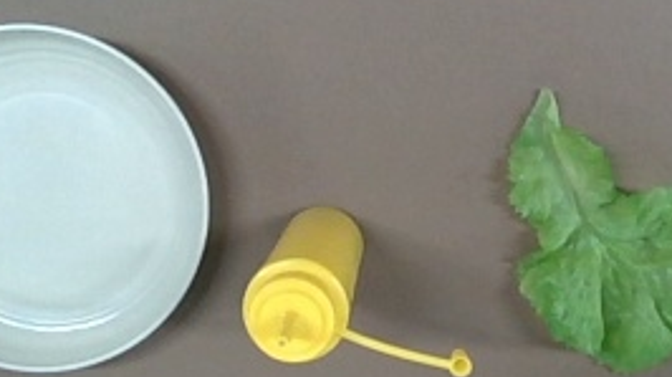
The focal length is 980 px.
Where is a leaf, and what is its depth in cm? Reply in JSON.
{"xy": [625, 277], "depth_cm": 55.9}
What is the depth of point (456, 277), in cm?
58.1
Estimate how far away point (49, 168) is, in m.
0.56
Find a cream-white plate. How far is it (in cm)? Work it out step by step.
Pixel: (31, 191)
Edge pixels: (32, 26), (32, 370)
Span in the image = 370 − 26 = 344 px
Physical span ≈ 19.8 cm
Distance from the camera = focal length × physical span / span in the image = 980 × 19.8 / 344 = 56.4 cm
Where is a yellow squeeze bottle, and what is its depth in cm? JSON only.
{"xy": [299, 292], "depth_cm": 42.5}
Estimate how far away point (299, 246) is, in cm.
47.1
